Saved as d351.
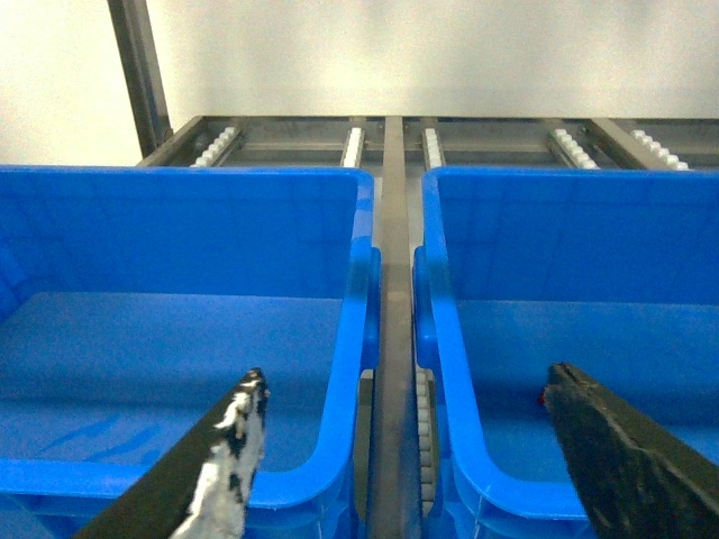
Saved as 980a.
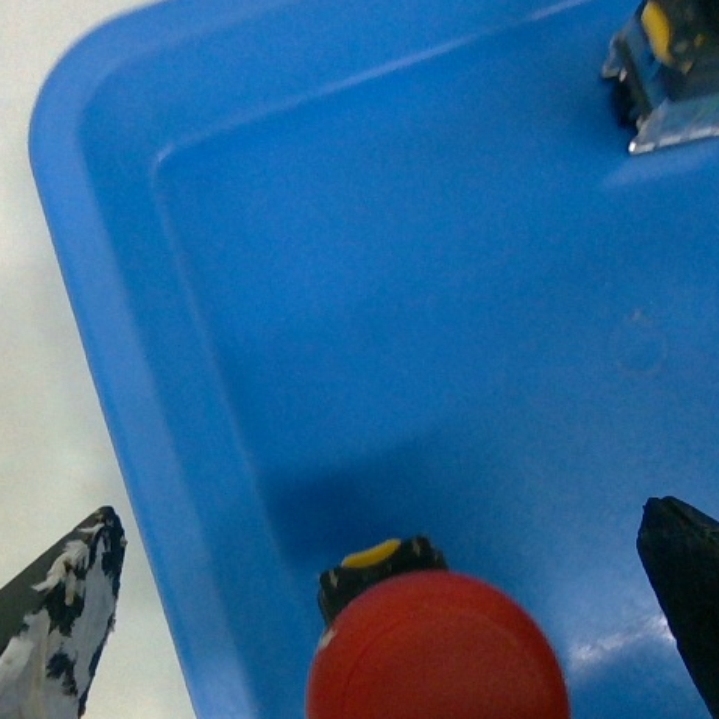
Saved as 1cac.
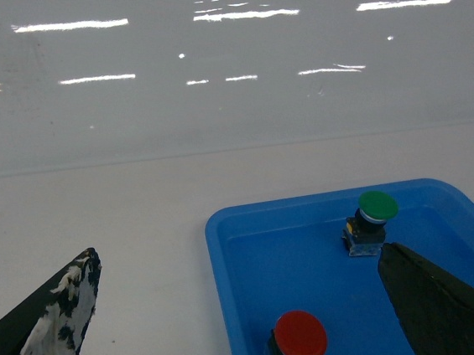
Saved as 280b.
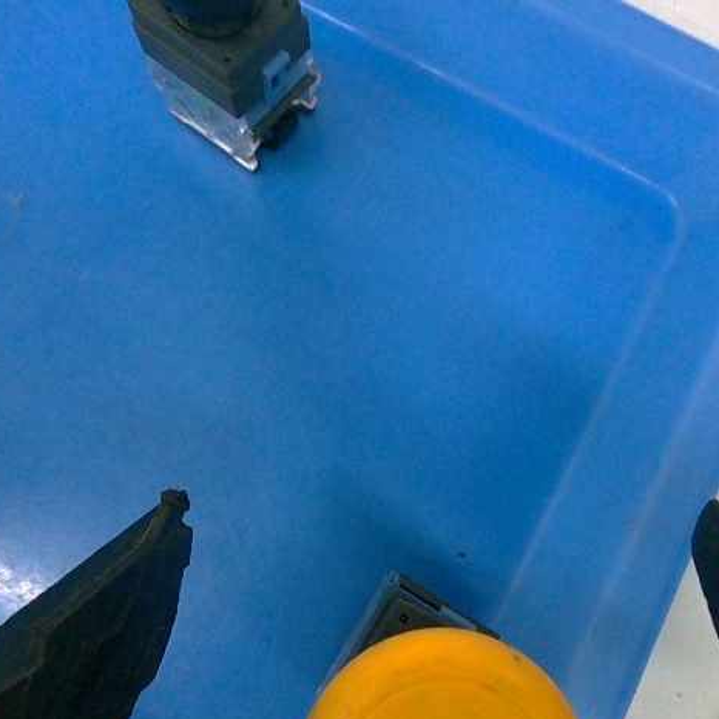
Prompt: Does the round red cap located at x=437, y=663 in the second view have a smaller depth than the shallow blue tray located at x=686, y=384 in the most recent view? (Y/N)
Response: Y.

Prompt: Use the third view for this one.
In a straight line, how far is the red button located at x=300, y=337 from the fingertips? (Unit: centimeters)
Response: 18.2 cm.

